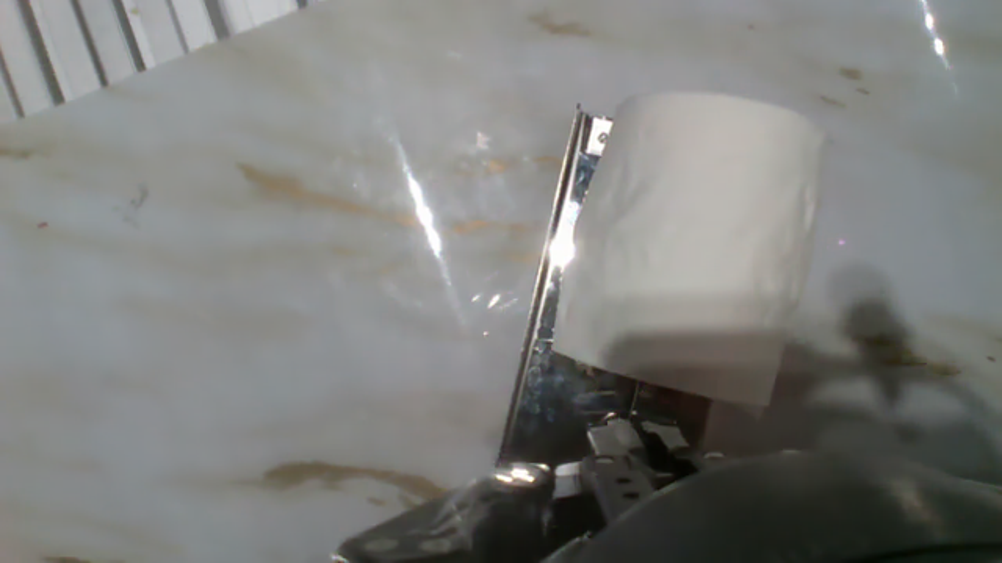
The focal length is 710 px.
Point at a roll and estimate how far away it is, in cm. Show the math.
Position in the image: (694, 232)
Edges: (657, 384), (730, 98)
Span in the image = √((730 - 657)² + (384 - 98)²) = 295 px
Physical span ≈ 10.6 cm
Distance = focal length × physical span / span in the image = 710 × 10.6 / 295 = 25.5 cm
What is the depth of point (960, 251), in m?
0.36
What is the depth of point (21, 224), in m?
0.36
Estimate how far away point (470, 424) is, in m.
0.36
